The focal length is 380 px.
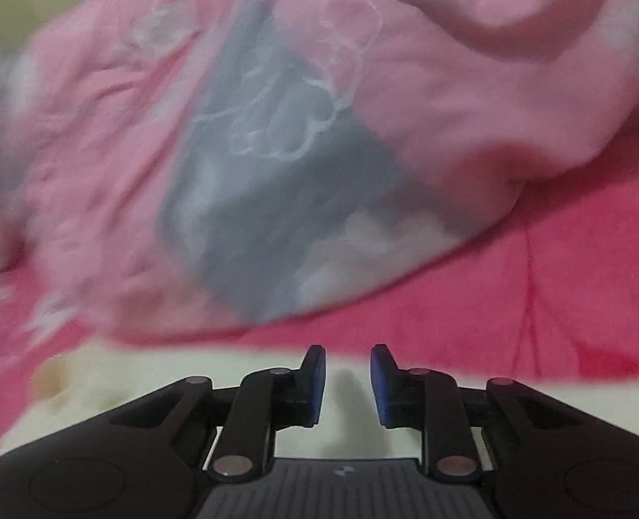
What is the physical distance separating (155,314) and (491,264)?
227 millimetres

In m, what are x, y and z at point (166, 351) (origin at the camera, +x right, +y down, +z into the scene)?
(-0.106, 0.063, 0.243)

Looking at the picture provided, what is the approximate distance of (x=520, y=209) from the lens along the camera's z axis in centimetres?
19.9

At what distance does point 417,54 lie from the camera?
149 millimetres

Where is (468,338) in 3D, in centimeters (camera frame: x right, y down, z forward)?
(7.2, 3.8, 17.2)

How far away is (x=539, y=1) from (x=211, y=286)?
24.4 cm

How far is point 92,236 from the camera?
0.303 m

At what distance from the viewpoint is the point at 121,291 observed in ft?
0.855

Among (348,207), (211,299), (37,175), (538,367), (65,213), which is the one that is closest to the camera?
(538,367)

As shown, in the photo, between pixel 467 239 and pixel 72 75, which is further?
pixel 72 75

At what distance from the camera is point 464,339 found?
172mm

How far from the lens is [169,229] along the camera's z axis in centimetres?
23.3

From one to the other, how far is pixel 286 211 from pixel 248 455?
145mm

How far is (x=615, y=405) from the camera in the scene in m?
0.114

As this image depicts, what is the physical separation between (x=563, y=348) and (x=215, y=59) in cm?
30.8

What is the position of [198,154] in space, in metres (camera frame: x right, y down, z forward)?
(-0.079, -0.067, 0.230)

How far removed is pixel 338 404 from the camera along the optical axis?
0.169 m

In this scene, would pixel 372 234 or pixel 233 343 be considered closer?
pixel 372 234

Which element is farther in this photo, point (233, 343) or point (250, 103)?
point (233, 343)

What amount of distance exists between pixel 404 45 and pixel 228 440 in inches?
6.44

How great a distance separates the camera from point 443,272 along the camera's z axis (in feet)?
0.659

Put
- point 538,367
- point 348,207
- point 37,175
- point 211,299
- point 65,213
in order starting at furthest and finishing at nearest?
1. point 37,175
2. point 65,213
3. point 211,299
4. point 348,207
5. point 538,367

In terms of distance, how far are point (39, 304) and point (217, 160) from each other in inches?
21.53
